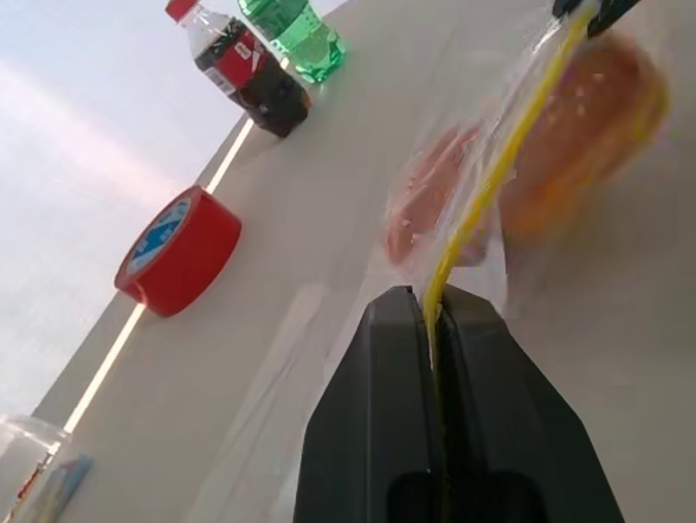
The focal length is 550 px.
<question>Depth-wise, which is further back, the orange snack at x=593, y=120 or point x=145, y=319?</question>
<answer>point x=145, y=319</answer>
